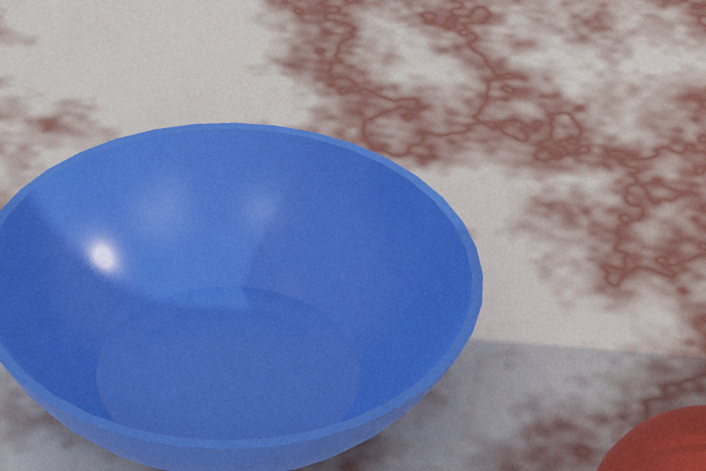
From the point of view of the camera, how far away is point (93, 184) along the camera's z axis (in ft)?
2.012

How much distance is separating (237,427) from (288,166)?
0.086m

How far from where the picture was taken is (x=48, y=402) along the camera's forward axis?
531 mm

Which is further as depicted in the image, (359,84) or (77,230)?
(359,84)

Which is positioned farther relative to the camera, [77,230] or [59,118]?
[59,118]

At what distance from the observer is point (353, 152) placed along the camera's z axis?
0.617m

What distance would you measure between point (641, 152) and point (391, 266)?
0.120 meters

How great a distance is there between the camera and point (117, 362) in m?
0.597

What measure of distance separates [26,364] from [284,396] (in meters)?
0.071

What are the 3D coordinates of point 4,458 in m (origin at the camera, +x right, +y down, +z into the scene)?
(-0.092, 0.059, 0.572)

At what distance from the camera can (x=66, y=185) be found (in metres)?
0.607

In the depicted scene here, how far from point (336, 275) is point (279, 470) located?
0.089 meters

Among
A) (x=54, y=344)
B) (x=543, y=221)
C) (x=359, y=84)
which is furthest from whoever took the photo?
(x=359, y=84)

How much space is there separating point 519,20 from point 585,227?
11.5 centimetres

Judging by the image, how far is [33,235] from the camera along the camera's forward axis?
1.958ft

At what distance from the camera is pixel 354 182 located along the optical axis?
24.35 inches

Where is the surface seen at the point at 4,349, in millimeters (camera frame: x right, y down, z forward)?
(-88, 29, 546)

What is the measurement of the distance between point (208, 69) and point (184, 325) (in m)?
0.134

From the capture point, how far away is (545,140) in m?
0.693

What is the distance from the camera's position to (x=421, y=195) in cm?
60.4

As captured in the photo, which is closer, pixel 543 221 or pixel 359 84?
pixel 543 221

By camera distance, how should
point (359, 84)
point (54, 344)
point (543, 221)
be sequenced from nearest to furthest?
point (54, 344), point (543, 221), point (359, 84)

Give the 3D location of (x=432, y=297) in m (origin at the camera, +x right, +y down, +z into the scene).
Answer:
(0.022, 0.017, 0.593)
